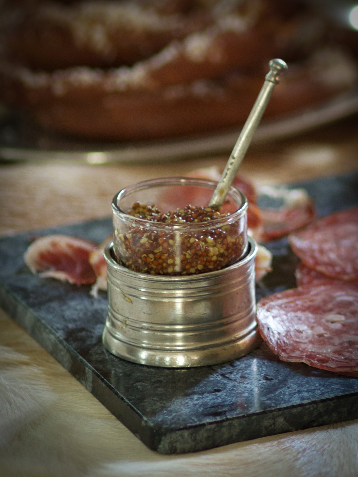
the ribbed metal base at 181,315 real-world length - 6.2 centimetres.
the glass jar at 182,233 physical width - 5.6 centimetres.
the cured meat slice at 62,258/the ribbed metal base at 181,315 farther from lens - The cured meat slice.
the clear glass jar rim at 178,182 longest dimension - 5.9 centimetres.
lens-to-metal spoon at 247,131 distance - 41.8 centimetres.
